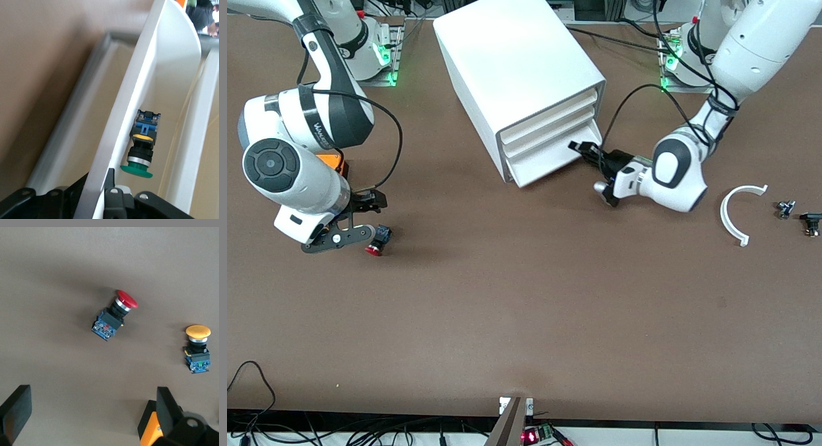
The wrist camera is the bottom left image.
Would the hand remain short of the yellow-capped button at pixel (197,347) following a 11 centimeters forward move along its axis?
yep
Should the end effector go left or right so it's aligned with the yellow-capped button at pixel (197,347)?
right
